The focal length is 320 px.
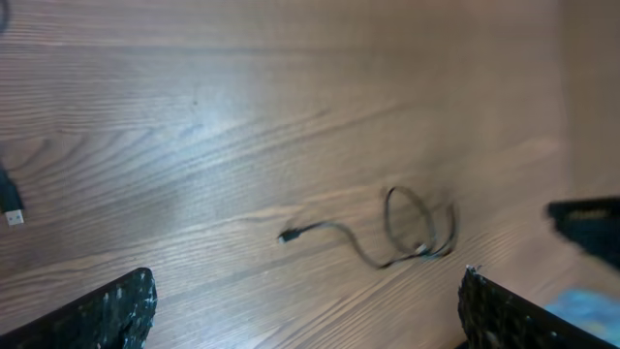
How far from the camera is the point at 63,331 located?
61mm

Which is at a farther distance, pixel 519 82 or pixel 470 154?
pixel 519 82

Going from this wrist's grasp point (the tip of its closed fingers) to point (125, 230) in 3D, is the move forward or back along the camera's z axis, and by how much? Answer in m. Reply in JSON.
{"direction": "forward", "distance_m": 0.244}

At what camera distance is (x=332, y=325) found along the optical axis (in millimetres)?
475

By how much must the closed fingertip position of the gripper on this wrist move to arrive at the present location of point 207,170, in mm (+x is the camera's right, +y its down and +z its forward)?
(-124, -40, 286)

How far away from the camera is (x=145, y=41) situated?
34.7cm

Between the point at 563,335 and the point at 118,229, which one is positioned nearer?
the point at 563,335

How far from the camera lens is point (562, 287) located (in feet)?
2.790

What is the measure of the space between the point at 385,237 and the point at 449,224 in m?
0.168

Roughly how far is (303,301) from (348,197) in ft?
0.541

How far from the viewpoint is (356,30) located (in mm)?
493

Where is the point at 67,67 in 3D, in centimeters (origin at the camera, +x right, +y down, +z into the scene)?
(-24.5, -10.8, 31.3)

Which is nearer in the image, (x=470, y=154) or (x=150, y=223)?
(x=150, y=223)

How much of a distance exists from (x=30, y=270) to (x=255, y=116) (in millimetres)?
282

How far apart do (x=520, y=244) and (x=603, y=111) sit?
39.9 centimetres

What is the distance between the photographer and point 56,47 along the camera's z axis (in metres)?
0.308

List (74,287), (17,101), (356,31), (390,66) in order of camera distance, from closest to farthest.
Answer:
1. (17,101)
2. (74,287)
3. (356,31)
4. (390,66)

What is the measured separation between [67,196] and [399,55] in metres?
0.510

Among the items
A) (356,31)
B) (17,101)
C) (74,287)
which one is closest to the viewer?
(17,101)

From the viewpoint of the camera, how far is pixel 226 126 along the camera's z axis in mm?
393

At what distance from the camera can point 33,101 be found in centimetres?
30.0

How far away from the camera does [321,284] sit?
18.24 inches

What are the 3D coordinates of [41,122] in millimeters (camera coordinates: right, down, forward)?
(-263, -51, 303)

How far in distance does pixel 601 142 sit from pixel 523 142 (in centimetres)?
23.6

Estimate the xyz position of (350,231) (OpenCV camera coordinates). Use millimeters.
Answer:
(60, 87, 489)

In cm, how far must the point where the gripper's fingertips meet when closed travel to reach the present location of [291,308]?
37.8

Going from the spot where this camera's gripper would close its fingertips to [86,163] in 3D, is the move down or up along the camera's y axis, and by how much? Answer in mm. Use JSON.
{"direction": "up", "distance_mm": 46}
